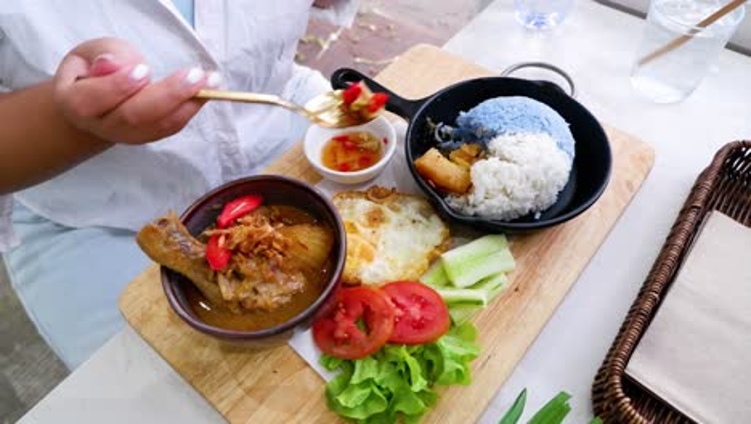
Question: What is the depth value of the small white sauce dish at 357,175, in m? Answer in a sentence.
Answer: It's roughly 0.640 m from the lens.

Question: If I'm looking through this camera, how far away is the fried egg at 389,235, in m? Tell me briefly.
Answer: Around 0.611 m.

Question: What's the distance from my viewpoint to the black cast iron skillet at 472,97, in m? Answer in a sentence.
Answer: The camera is 0.689 m from the black cast iron skillet at 472,97.

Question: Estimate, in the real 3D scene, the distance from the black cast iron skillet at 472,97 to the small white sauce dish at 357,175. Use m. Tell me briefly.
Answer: 0.140 m

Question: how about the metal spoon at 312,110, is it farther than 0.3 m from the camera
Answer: yep

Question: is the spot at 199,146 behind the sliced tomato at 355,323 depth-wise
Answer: yep

